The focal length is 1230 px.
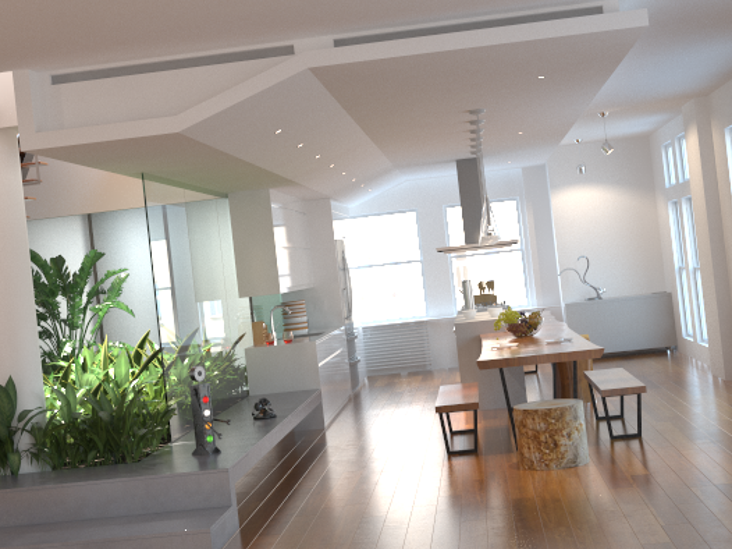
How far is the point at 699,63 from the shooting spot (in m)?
9.39

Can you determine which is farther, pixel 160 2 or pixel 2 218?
pixel 2 218

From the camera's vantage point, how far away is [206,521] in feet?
22.1

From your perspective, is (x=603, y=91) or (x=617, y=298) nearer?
(x=603, y=91)

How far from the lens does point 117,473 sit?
24.4ft

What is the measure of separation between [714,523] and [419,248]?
10.6 meters

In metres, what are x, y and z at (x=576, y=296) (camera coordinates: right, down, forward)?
(2.69, 0.27, 15.75)

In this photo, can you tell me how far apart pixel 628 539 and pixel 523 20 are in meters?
2.76

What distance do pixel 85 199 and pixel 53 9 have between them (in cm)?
699

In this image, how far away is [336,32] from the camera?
662 centimetres

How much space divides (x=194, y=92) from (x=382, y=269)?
997 cm

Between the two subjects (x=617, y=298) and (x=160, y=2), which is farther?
(x=617, y=298)

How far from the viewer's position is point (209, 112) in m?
6.61

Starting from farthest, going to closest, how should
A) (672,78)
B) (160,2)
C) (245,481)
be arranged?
(672,78)
(245,481)
(160,2)

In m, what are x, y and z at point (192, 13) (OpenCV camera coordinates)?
(-0.81, -1.23, 5.77)

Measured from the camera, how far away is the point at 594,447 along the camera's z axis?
8.71 m

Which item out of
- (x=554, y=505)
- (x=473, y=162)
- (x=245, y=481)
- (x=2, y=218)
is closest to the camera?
(x=554, y=505)

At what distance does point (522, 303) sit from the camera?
16.4m

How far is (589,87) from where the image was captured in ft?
28.4

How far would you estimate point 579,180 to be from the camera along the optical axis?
15721mm

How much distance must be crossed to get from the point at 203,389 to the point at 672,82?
198 inches

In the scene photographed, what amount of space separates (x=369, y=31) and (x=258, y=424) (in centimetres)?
357

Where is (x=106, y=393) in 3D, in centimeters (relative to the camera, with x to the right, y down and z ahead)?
(-185, 85, 878)
